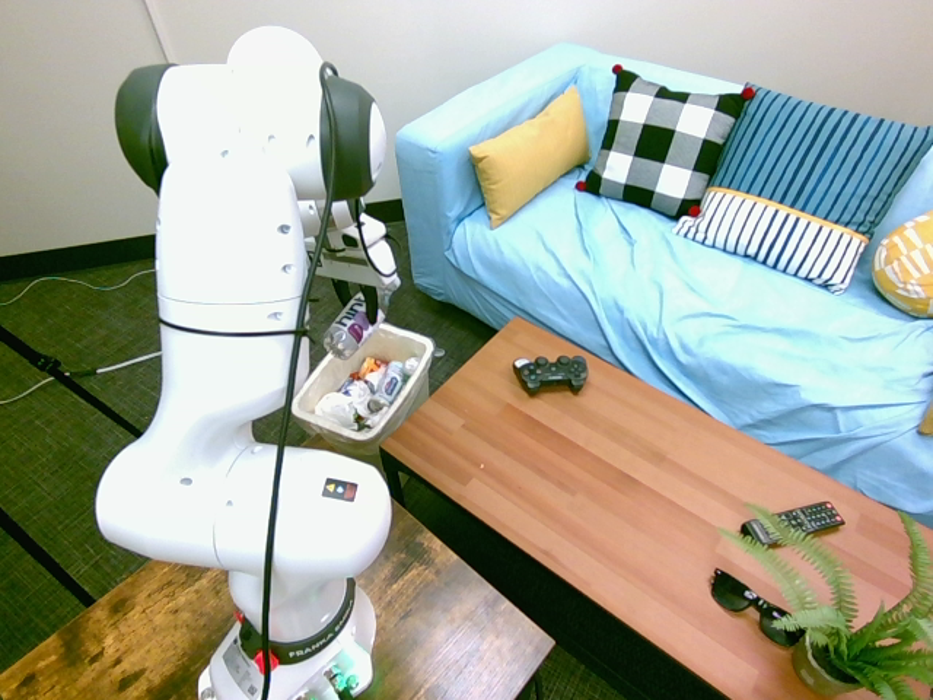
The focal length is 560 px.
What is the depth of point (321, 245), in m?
0.991
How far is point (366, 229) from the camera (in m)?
0.973
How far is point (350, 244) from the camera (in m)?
0.962
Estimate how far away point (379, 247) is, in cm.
98.1
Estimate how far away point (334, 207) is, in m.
0.849
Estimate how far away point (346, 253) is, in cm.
100.1
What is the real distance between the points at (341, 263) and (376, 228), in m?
0.101
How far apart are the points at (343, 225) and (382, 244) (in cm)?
12.4
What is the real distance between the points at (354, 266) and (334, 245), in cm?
5.5
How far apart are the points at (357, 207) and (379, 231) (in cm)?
11.3
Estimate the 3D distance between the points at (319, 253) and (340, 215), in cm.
21.1
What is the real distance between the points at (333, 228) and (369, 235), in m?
0.100
